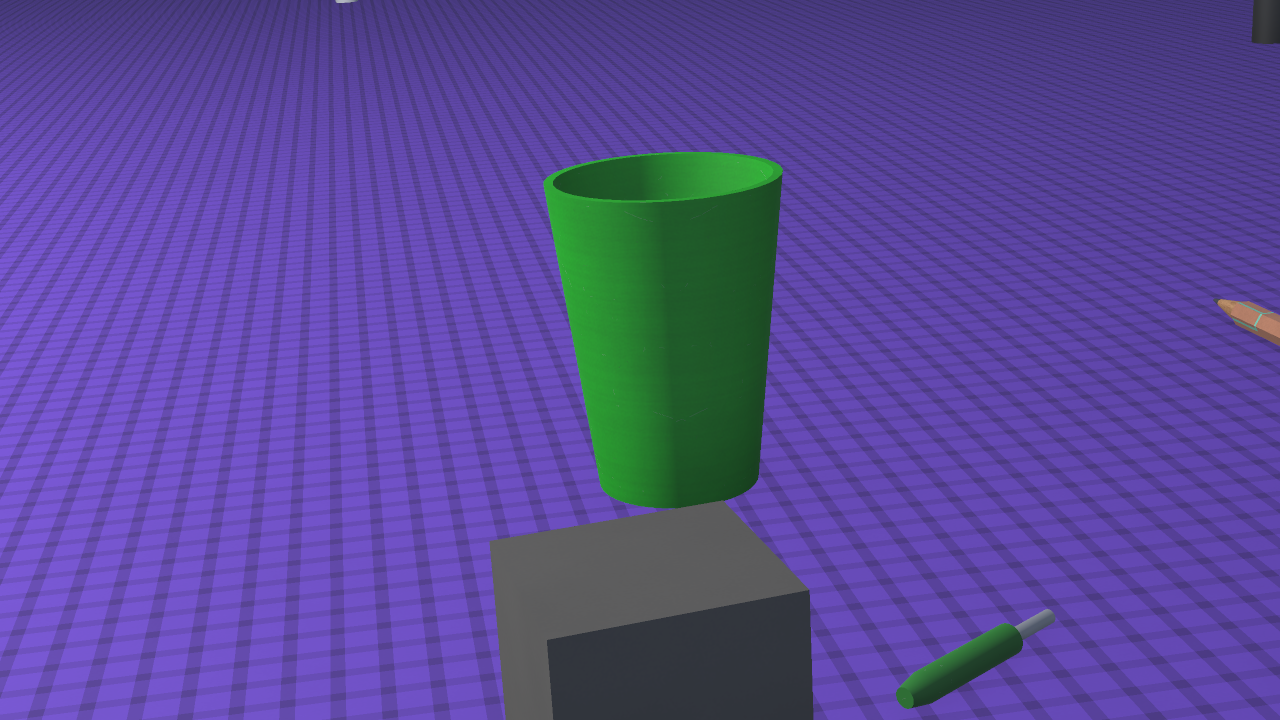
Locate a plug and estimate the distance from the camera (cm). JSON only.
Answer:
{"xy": [969, 661], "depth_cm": 43.5}

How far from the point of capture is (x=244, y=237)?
0.96m

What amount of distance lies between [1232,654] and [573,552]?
177 mm

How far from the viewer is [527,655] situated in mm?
380

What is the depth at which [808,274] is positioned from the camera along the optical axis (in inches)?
32.35

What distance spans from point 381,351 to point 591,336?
218mm

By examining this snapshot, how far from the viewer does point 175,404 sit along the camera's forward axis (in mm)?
690

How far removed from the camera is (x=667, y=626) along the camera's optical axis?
364 millimetres

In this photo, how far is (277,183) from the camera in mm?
1105

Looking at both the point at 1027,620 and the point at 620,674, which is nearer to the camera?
the point at 620,674

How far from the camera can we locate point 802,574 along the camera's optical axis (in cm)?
50.6

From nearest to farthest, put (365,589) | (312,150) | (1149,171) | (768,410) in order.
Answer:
(365,589)
(768,410)
(1149,171)
(312,150)

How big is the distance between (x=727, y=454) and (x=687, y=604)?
191mm

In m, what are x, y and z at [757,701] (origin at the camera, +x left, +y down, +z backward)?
(-0.025, 0.074, -0.375)

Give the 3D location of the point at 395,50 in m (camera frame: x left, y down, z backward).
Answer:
(0.240, -0.303, -1.705)

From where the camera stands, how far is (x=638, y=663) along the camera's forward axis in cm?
36.4

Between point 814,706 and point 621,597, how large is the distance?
3.30 inches

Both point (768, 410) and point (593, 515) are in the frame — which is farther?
point (768, 410)
